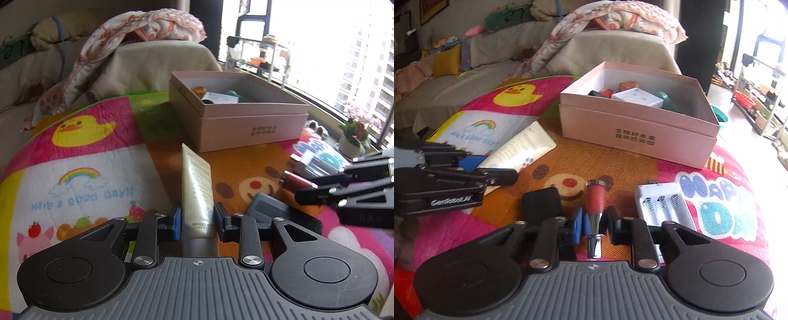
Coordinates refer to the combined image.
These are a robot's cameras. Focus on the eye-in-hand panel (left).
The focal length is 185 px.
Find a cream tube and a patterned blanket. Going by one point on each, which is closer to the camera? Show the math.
Cream tube: pixel (198, 182), depth ~ 14.4 cm
Patterned blanket: pixel (138, 27), depth ~ 35.3 cm
Depths: 14.4 < 35.3
Closer to the camera: cream tube
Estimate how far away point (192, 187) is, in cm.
13.7
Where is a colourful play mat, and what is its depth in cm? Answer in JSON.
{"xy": [86, 152], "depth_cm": 22.6}
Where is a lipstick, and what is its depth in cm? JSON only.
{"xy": [294, 182], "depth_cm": 17.5}
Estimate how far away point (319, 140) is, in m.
0.320
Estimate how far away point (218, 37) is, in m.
0.928
